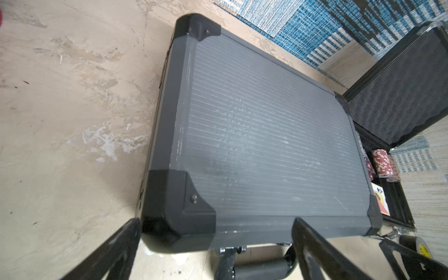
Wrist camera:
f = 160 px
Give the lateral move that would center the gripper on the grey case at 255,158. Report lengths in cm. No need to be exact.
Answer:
Something like 4 centimetres to the right.
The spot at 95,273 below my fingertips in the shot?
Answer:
Yes.
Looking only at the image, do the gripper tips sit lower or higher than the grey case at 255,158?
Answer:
In the image, the gripper tips appear lower than the grey case at 255,158.
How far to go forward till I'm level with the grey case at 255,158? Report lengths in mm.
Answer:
60 millimetres in the pointing direction.
